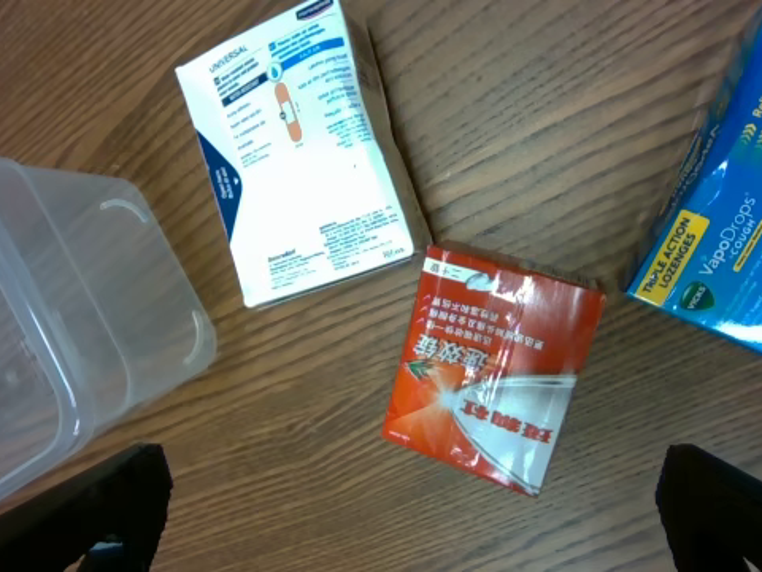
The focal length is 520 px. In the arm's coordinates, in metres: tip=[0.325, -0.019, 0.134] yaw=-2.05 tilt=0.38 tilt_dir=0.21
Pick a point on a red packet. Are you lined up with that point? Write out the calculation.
Red packet: pixel (504, 320)
Spot straight below the gripper: (479, 335)
Offset right in the image ≈ 0.010 m
Offset up in the image ≈ 0.007 m
Image right, in the arm's axes = (cos(yaw), sin(yaw)) = (cos(-2.05), sin(-2.05)) = (-0.461, -0.887)
Image up, in the arm's axes = (-sin(yaw), cos(yaw)) = (0.887, -0.461)
Move = offset right × image right + offset up × image up = 0.010 × (-0.461, -0.887) + 0.007 × (0.887, -0.461) = (0.002, -0.012) m
New position = tip + move = (0.325, -0.019) + (0.002, -0.012) = (0.327, -0.031) m
Length of the move = √(0.002² + (-0.012)²) = 0.012 m
Lined up (within 0.02 m)? 0.012 < 0.02, so yes
